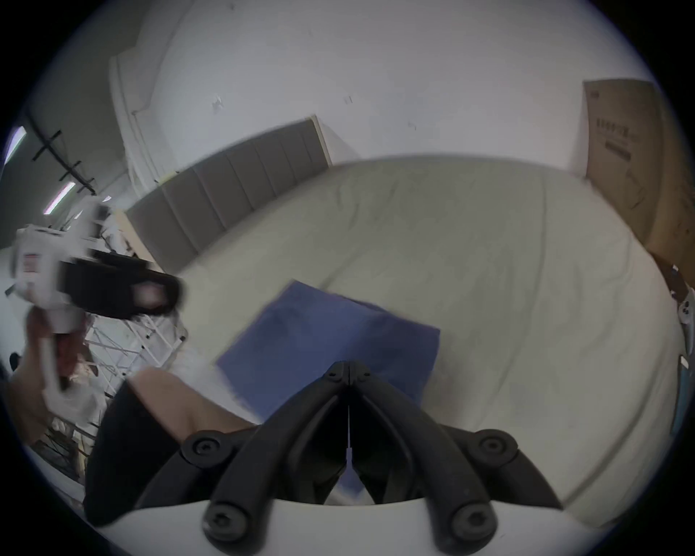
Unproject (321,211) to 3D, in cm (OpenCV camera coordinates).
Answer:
(-8.0, -20.5, 60.4)

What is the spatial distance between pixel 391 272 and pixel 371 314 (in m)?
0.089

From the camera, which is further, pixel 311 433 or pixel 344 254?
pixel 344 254

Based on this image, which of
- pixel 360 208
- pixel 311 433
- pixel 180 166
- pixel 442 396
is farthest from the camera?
pixel 180 166

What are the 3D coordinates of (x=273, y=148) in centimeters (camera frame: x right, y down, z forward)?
(-37.8, -66.6, 88.2)

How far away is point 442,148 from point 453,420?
112.1 cm

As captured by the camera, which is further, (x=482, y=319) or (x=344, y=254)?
(x=344, y=254)

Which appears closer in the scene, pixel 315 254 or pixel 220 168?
pixel 315 254

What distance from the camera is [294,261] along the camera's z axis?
1.403 ft

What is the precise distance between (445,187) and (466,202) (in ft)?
0.399

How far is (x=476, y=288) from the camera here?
0.813ft

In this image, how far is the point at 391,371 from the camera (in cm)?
19.7

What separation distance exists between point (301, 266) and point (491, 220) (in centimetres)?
40.8

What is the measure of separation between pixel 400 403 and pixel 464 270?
268mm

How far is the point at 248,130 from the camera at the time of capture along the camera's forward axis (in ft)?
4.449

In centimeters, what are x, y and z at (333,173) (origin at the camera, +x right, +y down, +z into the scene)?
(-7.4, -55.0, 99.4)

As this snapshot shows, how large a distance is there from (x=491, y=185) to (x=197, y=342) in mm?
832

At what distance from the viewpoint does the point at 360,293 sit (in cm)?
30.6

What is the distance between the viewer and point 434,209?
17.08 inches

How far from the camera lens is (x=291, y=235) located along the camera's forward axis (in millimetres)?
539

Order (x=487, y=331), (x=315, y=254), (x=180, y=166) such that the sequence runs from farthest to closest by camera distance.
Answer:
(x=180, y=166) > (x=315, y=254) > (x=487, y=331)

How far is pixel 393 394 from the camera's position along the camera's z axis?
0.074 metres

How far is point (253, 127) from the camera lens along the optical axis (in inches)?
51.69
